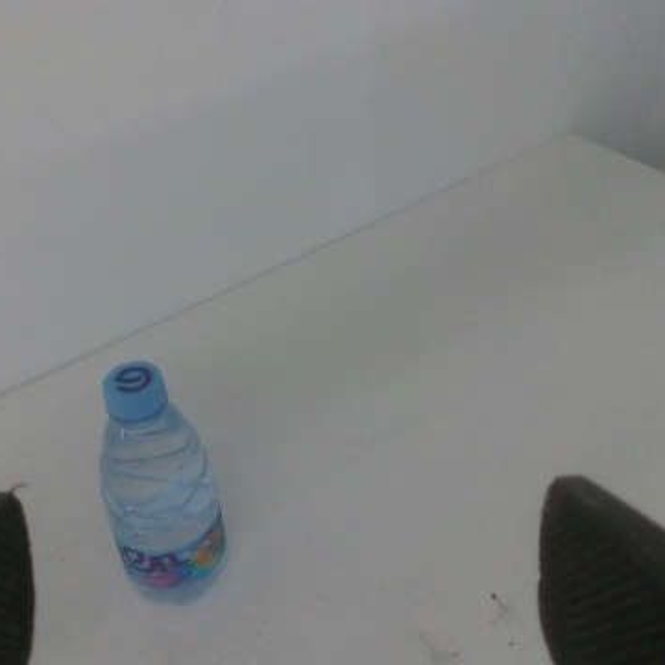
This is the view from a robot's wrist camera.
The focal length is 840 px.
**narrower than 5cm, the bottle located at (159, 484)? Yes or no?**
no

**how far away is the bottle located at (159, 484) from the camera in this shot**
0.439m, roughly.

